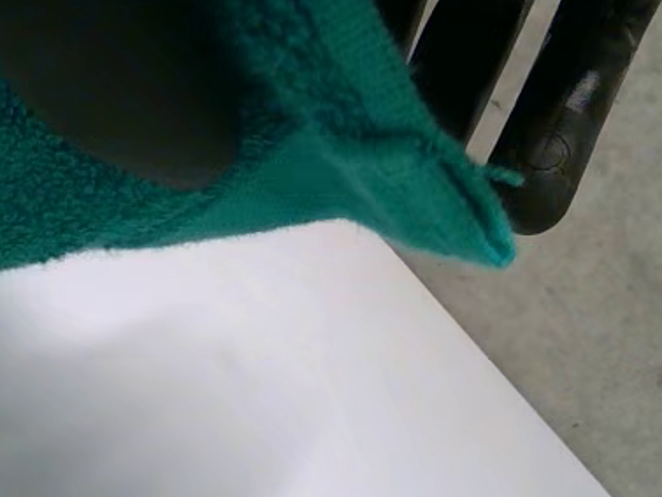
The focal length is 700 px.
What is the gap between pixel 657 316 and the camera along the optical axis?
1.985 feet

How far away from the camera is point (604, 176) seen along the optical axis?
608mm

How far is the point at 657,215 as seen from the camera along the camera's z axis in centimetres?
59.5

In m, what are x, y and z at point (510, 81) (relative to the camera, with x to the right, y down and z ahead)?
(0.163, -0.153, 0.628)

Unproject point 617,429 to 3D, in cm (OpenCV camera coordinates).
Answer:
(25.5, 16.1, 63.0)

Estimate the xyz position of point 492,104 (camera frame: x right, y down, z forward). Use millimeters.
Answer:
(149, -134, 638)

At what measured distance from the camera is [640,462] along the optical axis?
0.626 meters

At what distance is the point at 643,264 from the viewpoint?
1.984 ft

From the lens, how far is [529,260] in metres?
0.641

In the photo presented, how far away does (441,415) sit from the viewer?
533mm

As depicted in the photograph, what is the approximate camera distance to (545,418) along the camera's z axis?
0.652 meters

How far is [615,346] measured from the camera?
622 millimetres
